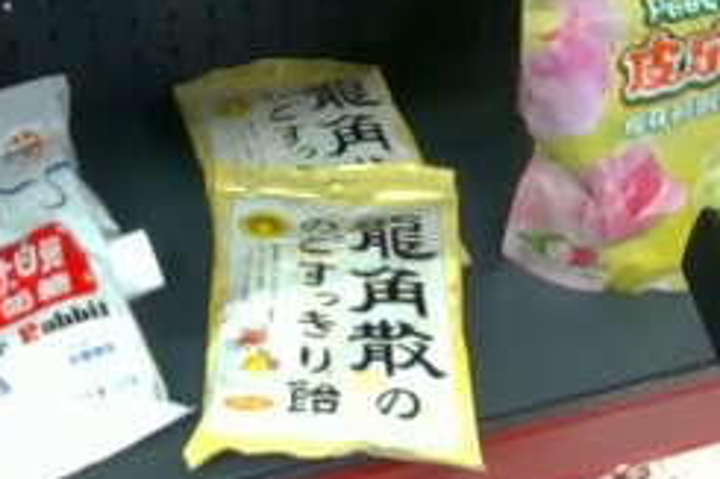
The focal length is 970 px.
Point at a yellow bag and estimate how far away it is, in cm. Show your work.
Location: (339, 368)
Opposite edges: (213, 315), (459, 315)
Apparent size = 459 - 213 = 246 px
Actual size ≈ 12.0 cm
Distance from the camera = focal length * actual size / apparent size = 970 * 12.0 / 246 = 47.3 cm
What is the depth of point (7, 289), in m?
0.458
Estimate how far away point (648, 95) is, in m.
0.453
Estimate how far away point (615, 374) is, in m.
0.483
